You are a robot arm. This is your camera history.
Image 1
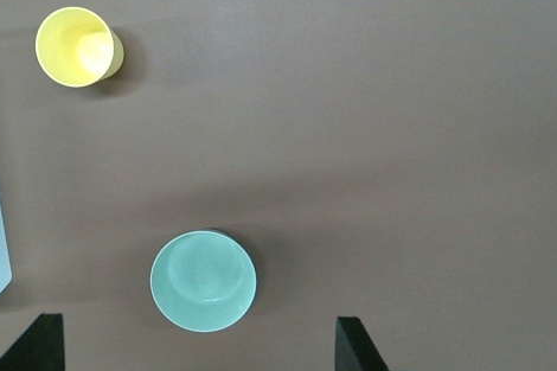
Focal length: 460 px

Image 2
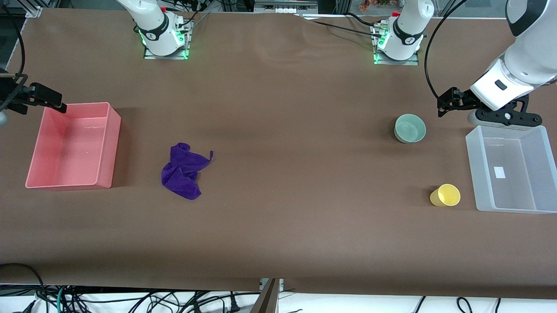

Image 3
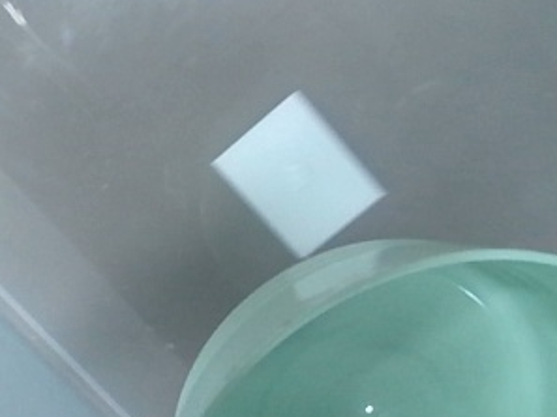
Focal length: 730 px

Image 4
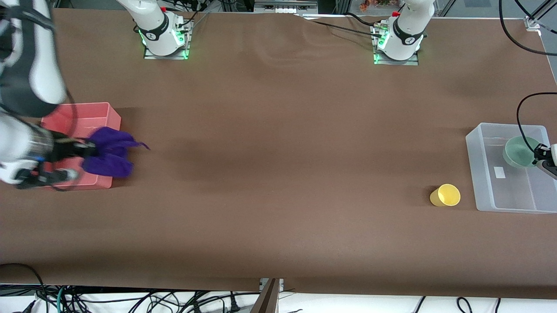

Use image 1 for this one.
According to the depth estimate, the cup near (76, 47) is 524 millimetres from the camera.
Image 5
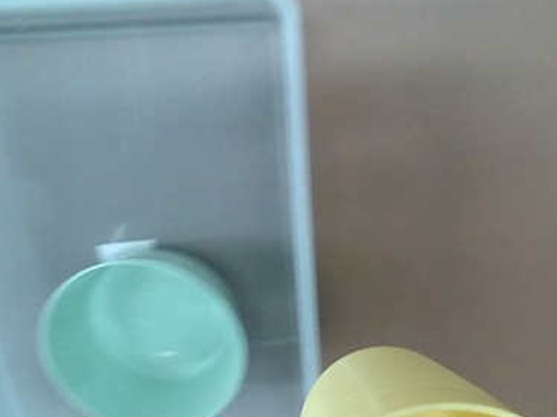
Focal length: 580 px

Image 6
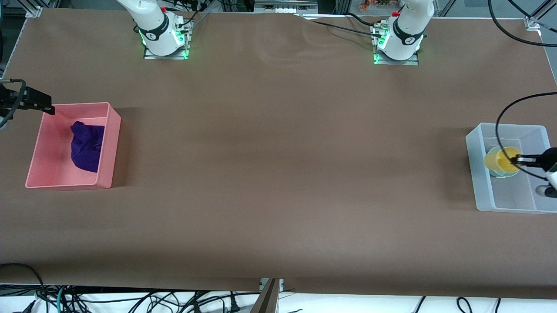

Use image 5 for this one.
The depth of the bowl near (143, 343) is 397 millimetres.
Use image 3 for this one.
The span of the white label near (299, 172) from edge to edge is 45 millimetres.
